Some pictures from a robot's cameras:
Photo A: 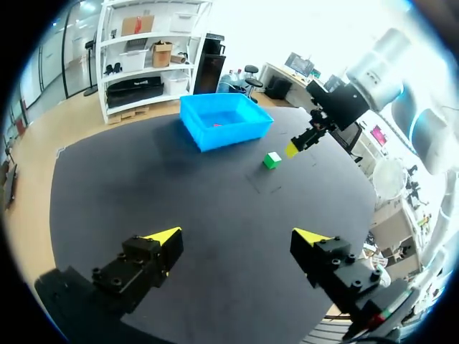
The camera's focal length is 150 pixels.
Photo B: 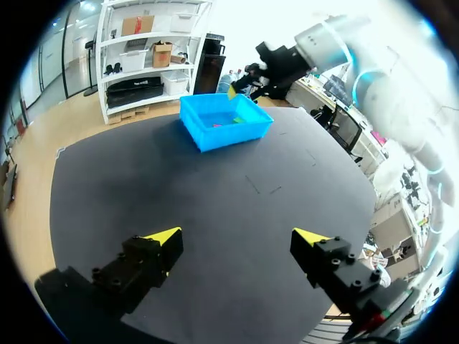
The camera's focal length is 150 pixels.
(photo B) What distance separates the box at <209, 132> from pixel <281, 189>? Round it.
Around 8 in.

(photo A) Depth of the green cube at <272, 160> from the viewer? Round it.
Around 15 in.

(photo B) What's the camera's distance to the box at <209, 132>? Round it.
Around 12 in.

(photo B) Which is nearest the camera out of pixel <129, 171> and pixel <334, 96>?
Pixel <129, 171>.

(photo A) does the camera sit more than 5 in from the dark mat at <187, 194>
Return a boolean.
True

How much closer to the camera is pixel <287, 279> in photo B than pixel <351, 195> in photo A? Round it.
9 in.

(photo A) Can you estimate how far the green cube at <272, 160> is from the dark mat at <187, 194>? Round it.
Around 9 in.

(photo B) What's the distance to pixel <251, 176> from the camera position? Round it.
Around 14 in.

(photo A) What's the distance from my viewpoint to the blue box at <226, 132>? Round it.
Around 13 in.

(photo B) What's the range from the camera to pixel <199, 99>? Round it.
Around 15 in.

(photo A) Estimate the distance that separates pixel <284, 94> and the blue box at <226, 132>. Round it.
Around 120 in.

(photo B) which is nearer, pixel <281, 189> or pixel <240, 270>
Pixel <240, 270>.

